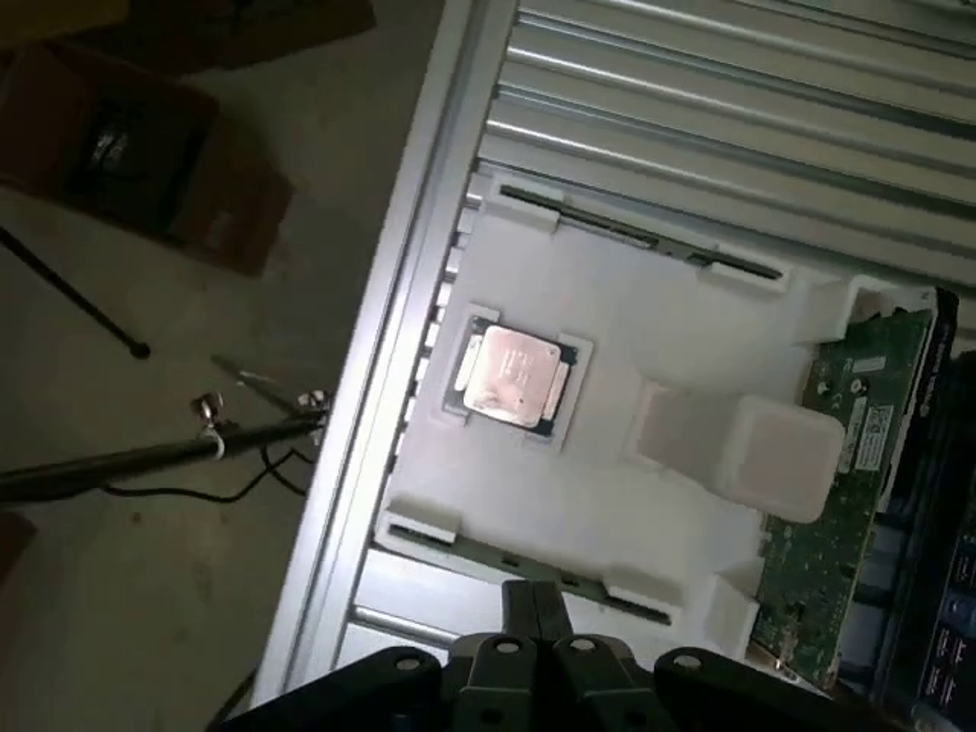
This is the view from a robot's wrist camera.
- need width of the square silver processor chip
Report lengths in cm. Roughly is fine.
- 5 cm.
